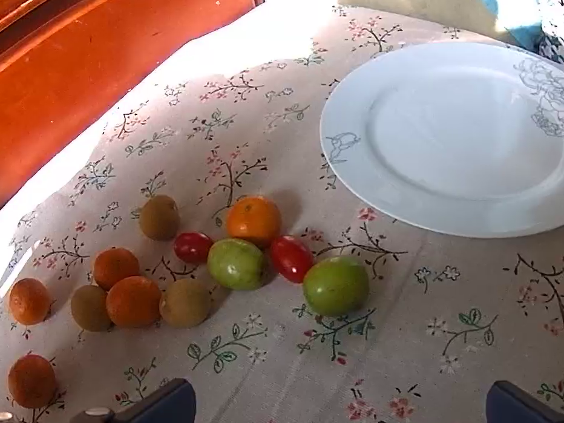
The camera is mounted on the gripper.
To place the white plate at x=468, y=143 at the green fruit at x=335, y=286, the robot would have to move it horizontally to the left in the image.
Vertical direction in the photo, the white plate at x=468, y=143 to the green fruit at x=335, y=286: down.
